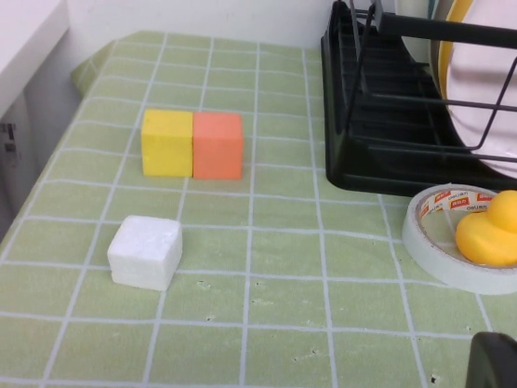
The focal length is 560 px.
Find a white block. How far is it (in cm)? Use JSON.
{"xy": [144, 252], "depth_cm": 29.1}
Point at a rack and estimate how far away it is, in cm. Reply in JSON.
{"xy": [371, 149], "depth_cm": 37.9}
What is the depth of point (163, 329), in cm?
28.5
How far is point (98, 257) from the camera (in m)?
0.321
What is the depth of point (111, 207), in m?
0.356
